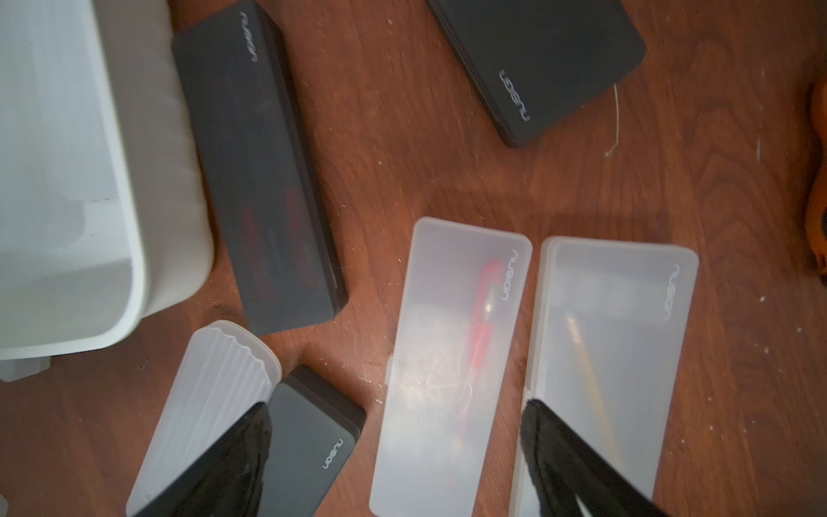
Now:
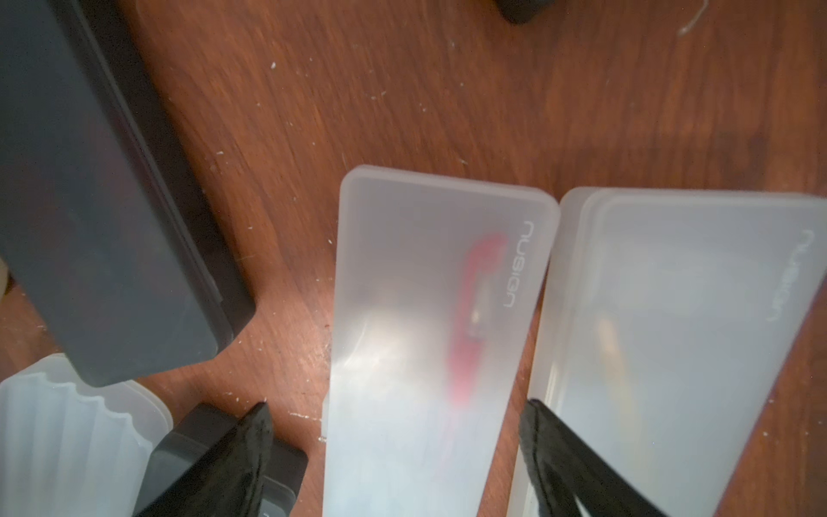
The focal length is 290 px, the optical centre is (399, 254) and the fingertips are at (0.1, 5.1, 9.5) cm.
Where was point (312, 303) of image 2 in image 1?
[384, 299]
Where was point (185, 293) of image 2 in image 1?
[318, 281]
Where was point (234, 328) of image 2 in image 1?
[339, 307]
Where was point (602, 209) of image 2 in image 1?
[556, 246]
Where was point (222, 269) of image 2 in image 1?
[337, 271]
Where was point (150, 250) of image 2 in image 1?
[304, 255]
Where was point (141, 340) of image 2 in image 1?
[288, 307]
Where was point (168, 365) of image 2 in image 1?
[304, 323]
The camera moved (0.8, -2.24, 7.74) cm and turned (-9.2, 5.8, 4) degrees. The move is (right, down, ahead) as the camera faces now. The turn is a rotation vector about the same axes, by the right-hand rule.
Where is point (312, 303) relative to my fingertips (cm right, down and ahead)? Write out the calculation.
Same point in image 1: (384, 299)
Lens distortion: small
With the camera's turn undone = (384, 299) rotated by (9.2, -5.8, -4) degrees = (356, 254)
Shift in y = 254 − 303 = -49 px
Pixels from centre = 254 − 254 = 0 px
Depth = (focal length × move down − pixels from centre × move ahead) / shift = (290 × (-2.24) − 0 × 7.74) / (-49) = (-649.6 − 0) / (-49) = -649.6 / (-49) = 13.3 cm
Right of the camera = (x − centre x) × depth / focal length = (312 − 399) × 13.3 / 290 = -4.0 cm
Down from the camera = (y − centre y) × depth / focal length = (303 − 254) × 13.3 / 290 = 2.2 cm
Offset = (right, down, depth) − fingertips = (-4.0, 2.2, 13.3) − (0.1, 5.1, 9.5) = (-4.1, -2.9, 3.8) cm
Would closing now pinch that exact spot? no
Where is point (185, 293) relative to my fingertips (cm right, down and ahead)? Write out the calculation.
Same point in image 1: (318, 281)
Lens distortion: small
With the camera's turn undone = (318, 281) rotated by (9.2, -5.8, -4) degrees = (286, 241)
Shift in x = 286 − 185 = 101 px
Pixels from centre = 286 − 399 = -113 px
Depth = (focal length × move right − pixels from centre × move ahead) / shift = (290 × 0.8 − (-113) × 7.74) / 101 = (232 − (-874.62)) / 101 = 1106.62 / 101 = 11.0 cm
Right of the camera = (x − centre x) × depth / focal length = (185 − 399) × 11.0 / 290 = -8.1 cm
Down from the camera = (y − centre y) × depth / focal length = (293 − 254) × 11.0 / 290 = 1.5 cm
Offset = (right, down, depth) − fingertips = (-8.1, 1.5, 11.0) − (0.1, 5.1, 9.5) = (-8.2, -3.6, 1.5) cm
Would closing now pinch that exact spot? no
